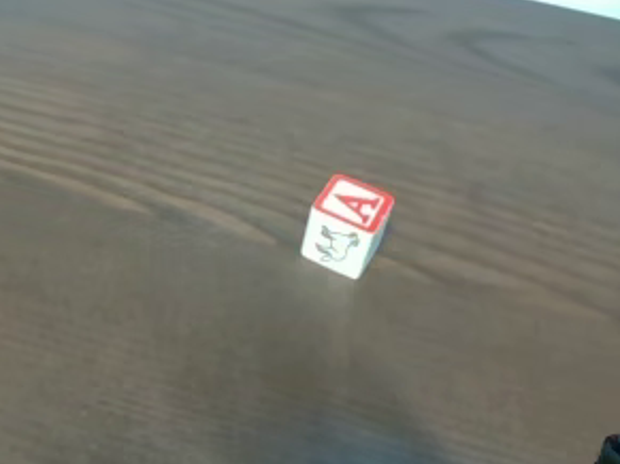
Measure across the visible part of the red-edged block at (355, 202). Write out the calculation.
Actual span ≈ 2.9 cm
Edges: (325, 190), (386, 216)
Span in pixels = √((386 - 325)² + (216 - 190)²) = 66 px
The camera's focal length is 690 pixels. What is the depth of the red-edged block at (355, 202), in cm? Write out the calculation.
Distance from the camera = focal length × actual span / span in pixels = 690 × 2.9 / 66 = 30.3 cm
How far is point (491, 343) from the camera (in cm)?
30.0
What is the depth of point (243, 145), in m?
0.376
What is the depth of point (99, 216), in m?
0.323
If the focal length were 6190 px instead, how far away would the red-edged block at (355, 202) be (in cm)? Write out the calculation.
Distance from the camera = focal length × actual span / span in pixels = 6190 × 2.9 / 66 = 272.0 cm
